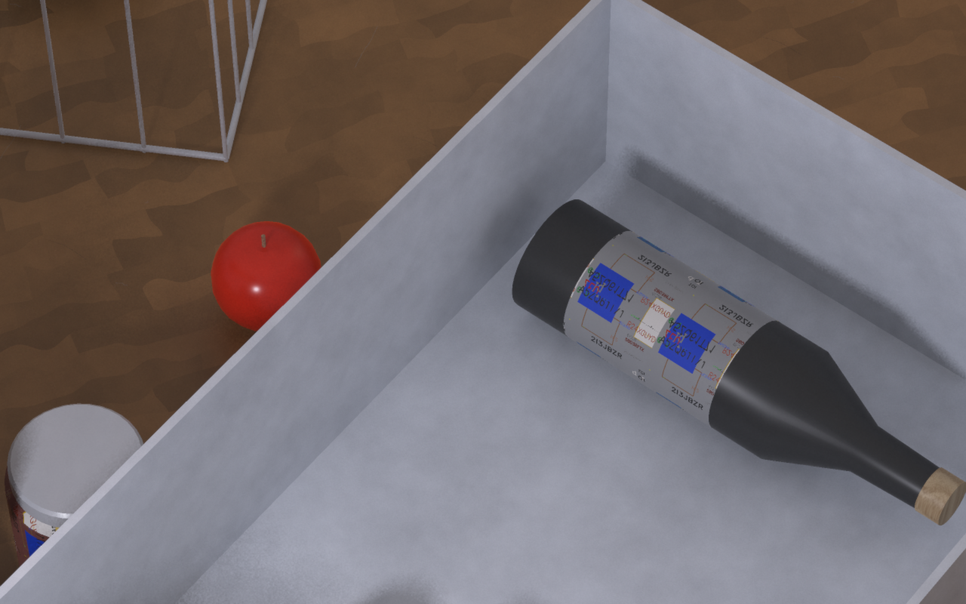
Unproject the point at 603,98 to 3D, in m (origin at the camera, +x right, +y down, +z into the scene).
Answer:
(0.076, -0.128, 2.457)

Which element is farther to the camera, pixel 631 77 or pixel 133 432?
pixel 631 77

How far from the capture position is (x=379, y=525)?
2.352m

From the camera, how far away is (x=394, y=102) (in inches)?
100.29

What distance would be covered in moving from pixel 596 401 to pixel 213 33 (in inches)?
12.90

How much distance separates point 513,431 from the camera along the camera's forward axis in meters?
2.391

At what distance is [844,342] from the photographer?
2.429 m

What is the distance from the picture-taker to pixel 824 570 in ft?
7.648

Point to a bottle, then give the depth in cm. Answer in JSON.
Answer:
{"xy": [715, 355], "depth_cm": 233.7}

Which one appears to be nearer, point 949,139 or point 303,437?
point 303,437

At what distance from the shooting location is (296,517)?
2355 millimetres

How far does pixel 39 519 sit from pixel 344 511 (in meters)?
0.205

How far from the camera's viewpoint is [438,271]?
7.823ft

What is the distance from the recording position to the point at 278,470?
2343 millimetres

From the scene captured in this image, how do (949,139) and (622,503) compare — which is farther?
(949,139)

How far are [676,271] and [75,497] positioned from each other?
397 millimetres

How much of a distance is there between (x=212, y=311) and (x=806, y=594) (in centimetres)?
41.8

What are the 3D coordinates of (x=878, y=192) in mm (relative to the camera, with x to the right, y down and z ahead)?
(236, -65, 2338)
